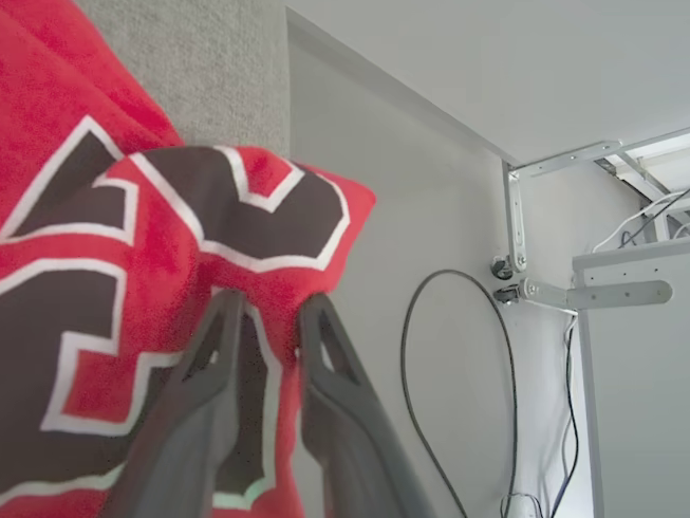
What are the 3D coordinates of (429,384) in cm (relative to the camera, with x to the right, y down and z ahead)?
(11.9, 18.1, 80.6)

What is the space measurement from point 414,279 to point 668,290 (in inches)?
17.56

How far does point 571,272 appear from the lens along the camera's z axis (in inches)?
45.03

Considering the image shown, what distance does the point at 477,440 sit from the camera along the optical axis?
2.853ft

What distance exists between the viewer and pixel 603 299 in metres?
1.005

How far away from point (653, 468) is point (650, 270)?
1.039ft

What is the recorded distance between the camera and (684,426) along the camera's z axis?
0.900m

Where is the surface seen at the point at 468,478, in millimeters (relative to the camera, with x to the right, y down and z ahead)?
(179, 324, 839)

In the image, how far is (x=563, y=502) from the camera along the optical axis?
103.0 cm

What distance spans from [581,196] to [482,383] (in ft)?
1.926

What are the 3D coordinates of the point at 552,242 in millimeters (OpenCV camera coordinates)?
(404, -35, 1103)

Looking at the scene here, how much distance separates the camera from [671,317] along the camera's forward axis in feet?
3.079

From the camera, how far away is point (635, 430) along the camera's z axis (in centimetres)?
93.9

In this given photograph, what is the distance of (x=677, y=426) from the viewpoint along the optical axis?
90.6 centimetres

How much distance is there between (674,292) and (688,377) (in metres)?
0.135

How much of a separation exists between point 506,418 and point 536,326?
0.690 feet

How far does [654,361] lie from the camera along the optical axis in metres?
0.942
